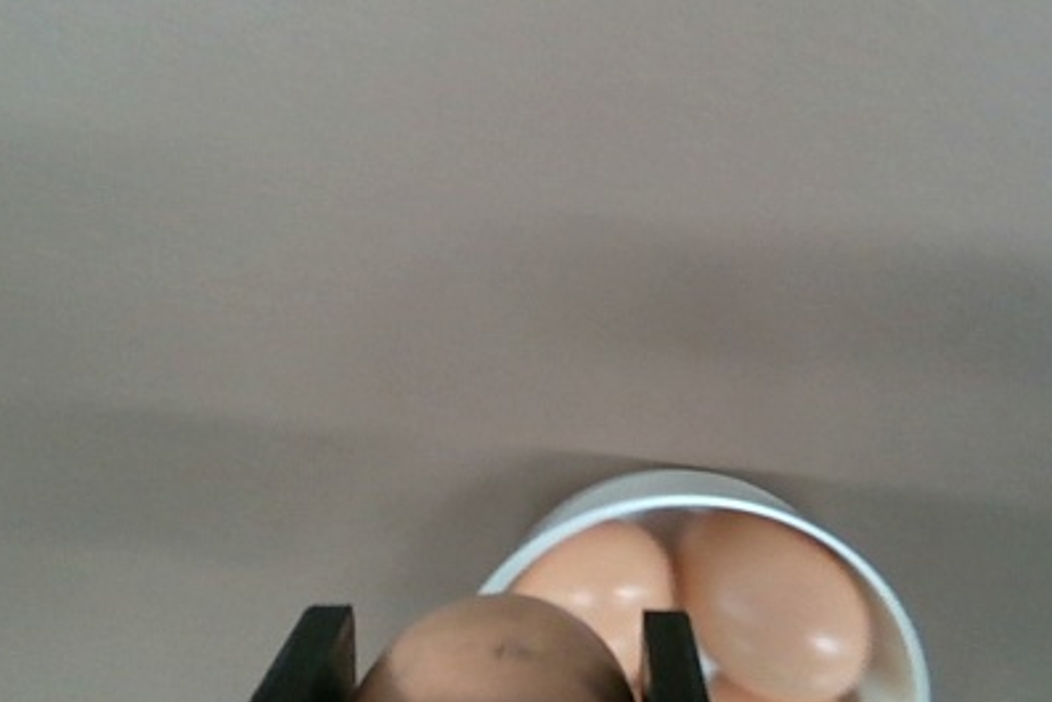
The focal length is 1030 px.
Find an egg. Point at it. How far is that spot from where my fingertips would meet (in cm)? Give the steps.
Where the fingertips would meet: pixel (501, 666), depth ≈ 16.4 cm
Egg: pixel (777, 607), depth ≈ 23.6 cm
Ahead = object depth − fingertip depth = 23.6 − 16.4 = 7.2 cm
Right of the fingertips ≈ 5.9 cm
Down from the fingertips ≈ 1.3 cm
Distance = √(ahead² + right² + down²) = √(7.2² + 5.9² + 1.3²) = 9.4 cm
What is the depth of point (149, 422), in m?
0.29
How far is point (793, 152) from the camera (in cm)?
26.5
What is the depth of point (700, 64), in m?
0.26
